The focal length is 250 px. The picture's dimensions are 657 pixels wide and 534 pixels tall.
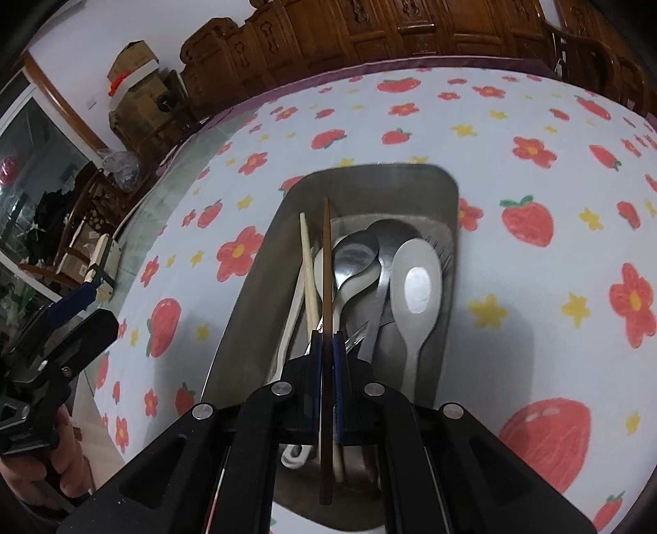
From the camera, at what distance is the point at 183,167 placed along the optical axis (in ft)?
1.86

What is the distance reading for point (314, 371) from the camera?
8.9cm

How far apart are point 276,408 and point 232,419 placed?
0.051 feet

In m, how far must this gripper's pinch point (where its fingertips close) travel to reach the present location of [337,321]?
0.04

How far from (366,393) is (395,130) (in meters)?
0.30

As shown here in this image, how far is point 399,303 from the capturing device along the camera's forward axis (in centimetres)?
15.3

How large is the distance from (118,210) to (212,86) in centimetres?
101.0

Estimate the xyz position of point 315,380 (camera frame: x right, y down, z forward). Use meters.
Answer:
(-0.004, 0.036, 0.085)

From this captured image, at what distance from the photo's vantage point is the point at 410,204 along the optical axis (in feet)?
0.60

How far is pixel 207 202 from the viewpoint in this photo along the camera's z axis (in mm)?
370

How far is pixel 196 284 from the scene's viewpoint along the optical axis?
0.27 m

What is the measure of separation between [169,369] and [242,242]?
0.17m

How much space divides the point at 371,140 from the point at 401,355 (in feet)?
0.82

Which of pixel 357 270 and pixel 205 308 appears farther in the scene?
pixel 205 308

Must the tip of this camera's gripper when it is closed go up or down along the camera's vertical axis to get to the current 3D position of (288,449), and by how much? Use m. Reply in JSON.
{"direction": "down", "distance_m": 0.074}

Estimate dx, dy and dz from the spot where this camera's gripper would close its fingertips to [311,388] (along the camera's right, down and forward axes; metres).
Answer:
(-0.006, 0.001, -0.049)

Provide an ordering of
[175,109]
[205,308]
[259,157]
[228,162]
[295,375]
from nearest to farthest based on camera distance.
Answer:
[295,375] → [205,308] → [259,157] → [228,162] → [175,109]

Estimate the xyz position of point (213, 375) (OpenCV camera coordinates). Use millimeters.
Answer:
(-70, 60, 136)

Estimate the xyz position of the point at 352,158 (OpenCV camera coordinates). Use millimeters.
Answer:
(29, -138, 271)

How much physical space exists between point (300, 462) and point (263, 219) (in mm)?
243

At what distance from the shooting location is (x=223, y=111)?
1.25 meters

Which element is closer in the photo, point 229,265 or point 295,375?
point 295,375

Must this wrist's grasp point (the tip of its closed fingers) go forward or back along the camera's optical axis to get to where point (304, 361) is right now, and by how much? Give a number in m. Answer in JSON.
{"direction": "back", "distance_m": 0.033}

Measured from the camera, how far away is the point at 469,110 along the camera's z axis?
24.5 centimetres

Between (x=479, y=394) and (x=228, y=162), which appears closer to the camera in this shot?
(x=479, y=394)

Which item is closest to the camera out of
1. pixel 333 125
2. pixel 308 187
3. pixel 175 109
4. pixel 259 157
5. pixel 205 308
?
pixel 308 187

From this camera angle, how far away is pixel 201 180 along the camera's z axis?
43.6 cm
